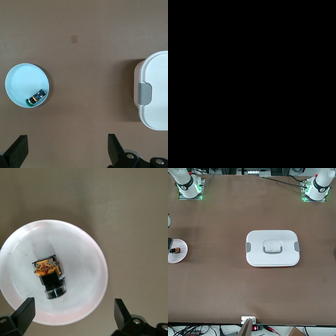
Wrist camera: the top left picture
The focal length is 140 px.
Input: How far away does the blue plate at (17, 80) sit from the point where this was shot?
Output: Around 56.3cm
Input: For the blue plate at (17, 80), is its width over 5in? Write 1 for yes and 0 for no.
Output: 1
